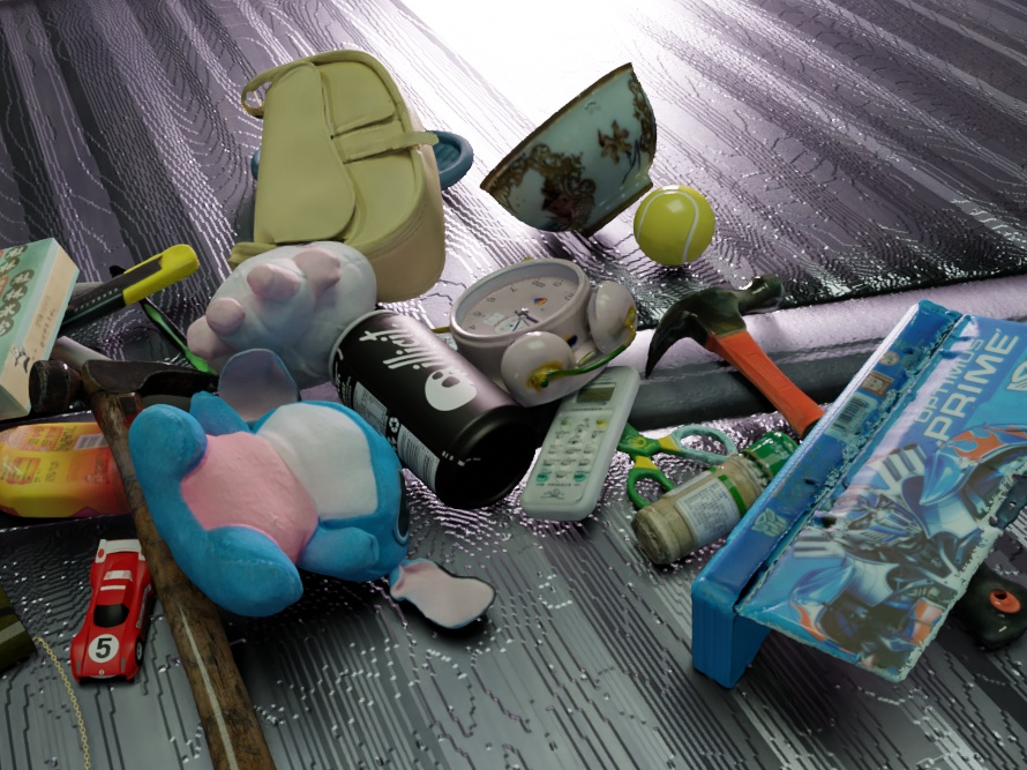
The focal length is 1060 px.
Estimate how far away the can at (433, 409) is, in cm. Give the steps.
Opposite edges: (345, 330), (515, 487)
Real span ≈ 15.5 cm
Span in the image = √((515 − 345)² + (487 − 330)²) = 231 px
Distance = focal length × real span ÷ span in the image = 1060 × 15.5 ÷ 231 = 71.1 cm
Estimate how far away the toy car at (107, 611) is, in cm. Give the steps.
Opposite edges: (128, 538), (101, 679)
Real span ≈ 8.6 cm
Span in the image = √((128 − 101)² + (679 − 538)²) = 144 px
Distance = focal length × real span ÷ span in the image = 1060 × 8.6 ÷ 144 = 63.3 cm
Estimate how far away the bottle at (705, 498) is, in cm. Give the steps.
Opposite edges: (637, 542), (797, 447)
Real span ≈ 11.4 cm
Span in the image = √((797 − 637)² + (542 − 447)²) = 186 px
Distance = focal length × real span ÷ span in the image = 1060 × 11.4 ÷ 186 = 65.0 cm
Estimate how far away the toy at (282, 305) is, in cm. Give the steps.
Opposite edges: (205, 309), (374, 309)
Real span ≈ 11.8 cm
Span in the image = 374 − 205 = 169 px
Distance = focal length × real span ÷ span in the image = 1060 × 11.8 ÷ 169 = 74.0 cm
